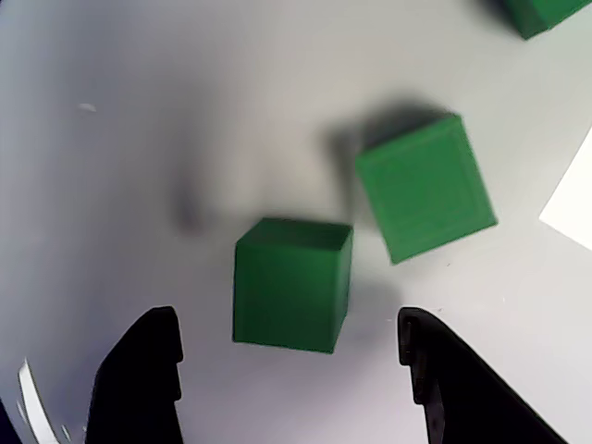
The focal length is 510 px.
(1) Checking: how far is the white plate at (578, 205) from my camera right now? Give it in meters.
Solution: Roughly 0.111 meters.
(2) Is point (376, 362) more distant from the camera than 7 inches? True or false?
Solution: false
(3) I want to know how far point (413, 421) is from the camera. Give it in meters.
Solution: Maybe 0.126 meters.
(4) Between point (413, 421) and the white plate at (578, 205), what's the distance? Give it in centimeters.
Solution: Around 7.1 centimeters.
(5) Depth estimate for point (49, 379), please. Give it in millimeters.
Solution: I'd estimate 140 millimeters.
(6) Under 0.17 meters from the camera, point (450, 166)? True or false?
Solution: true
